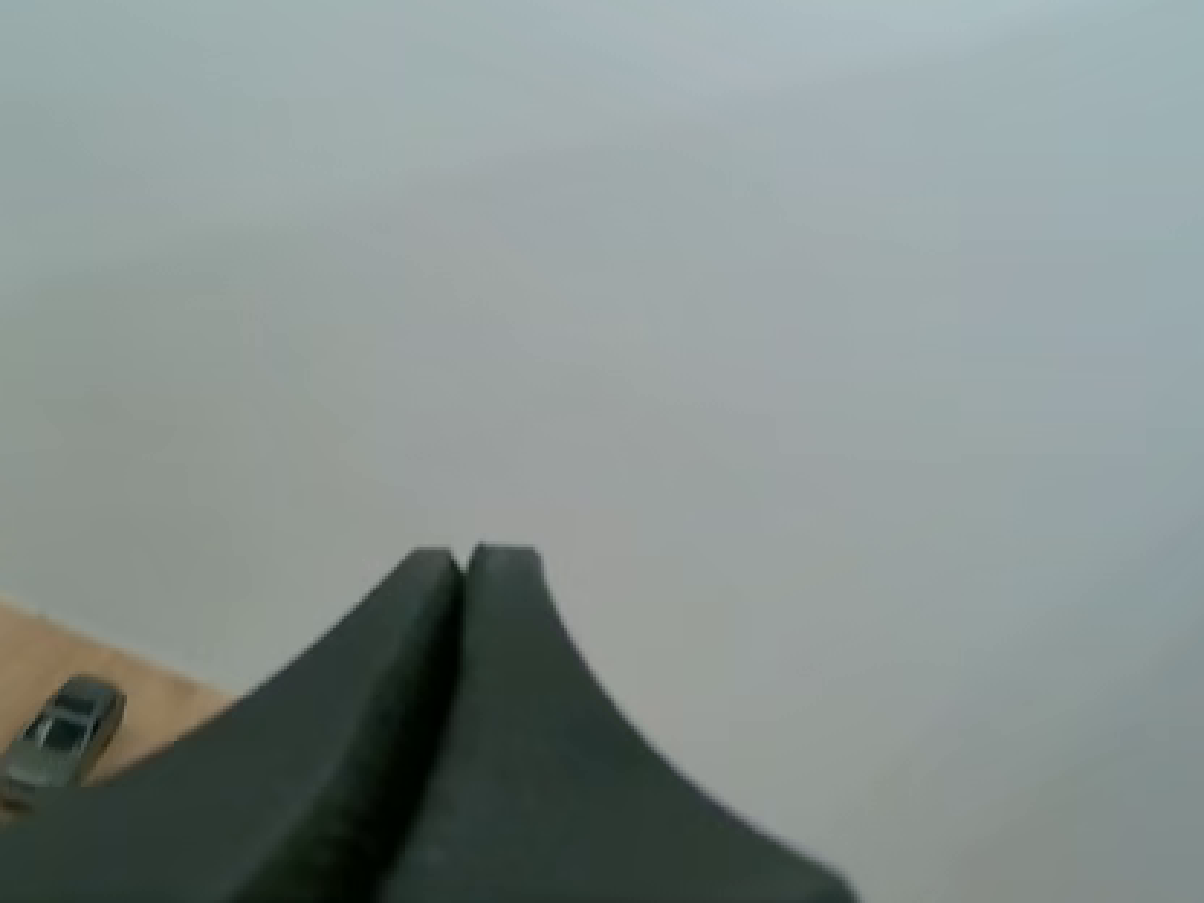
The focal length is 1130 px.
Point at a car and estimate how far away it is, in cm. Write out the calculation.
Pixel: (73, 727)
Edge pixels: (7, 806), (112, 685)
Apparent span = √((112 − 7)² + (806 − 685)²) = 160 px
Real span ≈ 5.5 cm
Depth = focal length × real span / apparent span = 1130 × 5.5 / 160 = 38.8 cm
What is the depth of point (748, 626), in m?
0.487
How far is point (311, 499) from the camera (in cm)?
48.3
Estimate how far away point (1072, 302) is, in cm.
46.4
